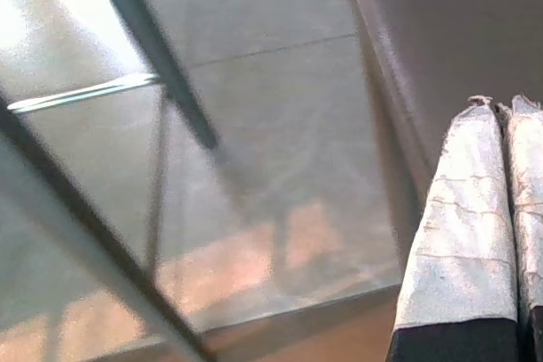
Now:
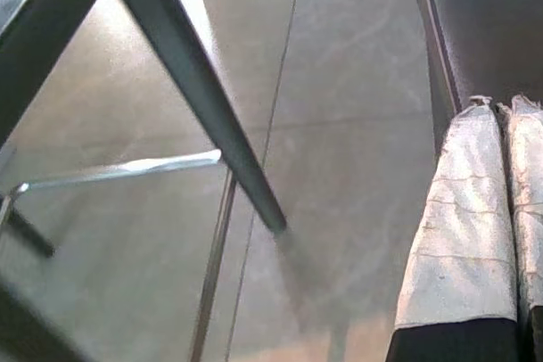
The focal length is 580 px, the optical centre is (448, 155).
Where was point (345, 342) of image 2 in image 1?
[287, 225]
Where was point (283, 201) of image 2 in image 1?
[214, 124]
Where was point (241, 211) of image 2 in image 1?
[173, 137]
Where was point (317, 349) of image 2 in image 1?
[263, 234]
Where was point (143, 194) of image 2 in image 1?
[73, 135]
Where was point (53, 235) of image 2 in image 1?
out of view
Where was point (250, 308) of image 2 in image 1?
[195, 212]
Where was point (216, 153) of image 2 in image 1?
[145, 76]
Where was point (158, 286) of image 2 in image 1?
[102, 207]
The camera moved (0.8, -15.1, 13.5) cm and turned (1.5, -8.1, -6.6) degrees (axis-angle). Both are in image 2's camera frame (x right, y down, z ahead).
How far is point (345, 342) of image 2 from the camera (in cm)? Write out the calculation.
Same point in image 1: (287, 225)
Lens distortion: small
With the camera's turn undone = (287, 225) rotated by (-1.5, 8.1, 6.6) degrees = (364, 224)
Parallax in y = 224 - 342 = -118 px
Pixels from centre = 224 - 155 = 69 px
Depth = (focal length * move down - pixels from centre * move ahead) / parallax = (580 * (-15.1) - 69 * 13.5) / (-118) = (-8758 - 931.5) / (-118) = -9689.5 / (-118) = 82.1 cm
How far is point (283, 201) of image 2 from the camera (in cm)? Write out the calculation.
Same point in image 1: (214, 124)
Lens distortion: small
With the camera's turn undone = (214, 124) rotated by (-1.5, 8.1, 6.6) degrees = (309, 119)
Parallax in y = 119 - 201 = -82 px
Pixels from centre = 119 - 155 = -36 px
Depth = (focal length * move down - pixels from centre * move ahead) / parallax = (580 * (-15.1) - (-36) * 13.5) / (-82) = (-8758 - (-486)) / (-82) = -8272 / (-82) = 100.9 cm
